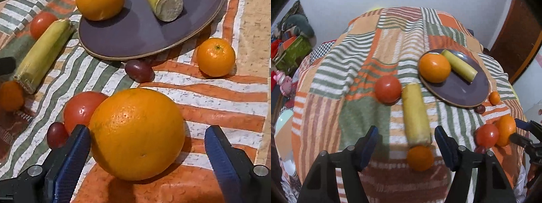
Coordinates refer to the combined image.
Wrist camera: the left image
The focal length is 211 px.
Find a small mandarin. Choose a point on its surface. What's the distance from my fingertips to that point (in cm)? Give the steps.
Where the fingertips would meet: pixel (147, 135), depth ≈ 12.9 cm
Small mandarin: pixel (216, 57), depth ≈ 16.3 cm
Forward = object depth - fingertip depth = 16.3 - 12.9 = 3.4 cm
Right of the fingertips ≈ 5.6 cm
Down from the fingertips ≈ -5.3 cm
Total distance = √(forward² + right² + down²) = √(3.4² + 5.6² + (-5.3)²) = 8.4 cm
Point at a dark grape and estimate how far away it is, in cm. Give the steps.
Pixel: (139, 70)
Edges: (125, 71), (153, 71)
Size in the image = 153 - 125 = 28 px
Real size ≈ 2.7 cm
Distance = focal length × real size / size in the image = 211 × 2.7 / 28 = 20.3 cm
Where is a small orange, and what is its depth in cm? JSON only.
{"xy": [11, 95], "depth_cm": 20.8}
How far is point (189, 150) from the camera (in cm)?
14.1
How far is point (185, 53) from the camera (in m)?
0.199
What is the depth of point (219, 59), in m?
0.163
